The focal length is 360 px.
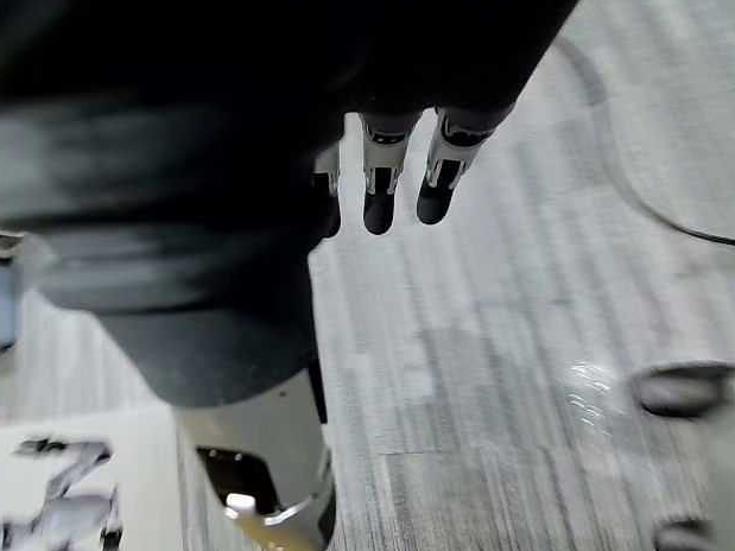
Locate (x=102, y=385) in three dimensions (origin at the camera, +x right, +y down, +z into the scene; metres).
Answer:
(-1.036, 0.429, 1.350)

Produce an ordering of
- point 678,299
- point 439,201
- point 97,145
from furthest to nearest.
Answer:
point 678,299 > point 439,201 > point 97,145

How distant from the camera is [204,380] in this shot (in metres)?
0.062

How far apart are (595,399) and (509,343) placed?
144 mm

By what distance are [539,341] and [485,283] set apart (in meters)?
0.129

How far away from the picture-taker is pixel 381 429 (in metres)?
0.676

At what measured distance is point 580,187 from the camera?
1.978ft

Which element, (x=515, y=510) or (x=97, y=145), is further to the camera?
(x=515, y=510)

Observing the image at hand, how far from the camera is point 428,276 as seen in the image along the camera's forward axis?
0.671 meters

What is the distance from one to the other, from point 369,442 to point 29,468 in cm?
75.3

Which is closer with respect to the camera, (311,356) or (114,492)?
(311,356)

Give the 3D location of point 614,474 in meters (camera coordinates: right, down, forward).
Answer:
(0.360, 0.291, 0.527)

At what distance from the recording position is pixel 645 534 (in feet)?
1.638

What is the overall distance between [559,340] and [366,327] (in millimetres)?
340

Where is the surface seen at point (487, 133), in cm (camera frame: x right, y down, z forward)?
(3.8, -4.5, 11.7)

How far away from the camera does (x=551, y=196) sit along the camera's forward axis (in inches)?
24.42

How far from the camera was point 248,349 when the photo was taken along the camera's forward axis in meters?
0.062

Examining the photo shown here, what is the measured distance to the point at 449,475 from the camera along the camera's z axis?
1.986 ft

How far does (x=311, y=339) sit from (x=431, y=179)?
107mm

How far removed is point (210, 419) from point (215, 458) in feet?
0.042

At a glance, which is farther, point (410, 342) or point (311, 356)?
point (410, 342)

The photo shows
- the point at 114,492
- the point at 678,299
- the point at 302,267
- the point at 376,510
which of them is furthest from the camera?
the point at 114,492

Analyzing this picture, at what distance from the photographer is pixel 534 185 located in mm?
635
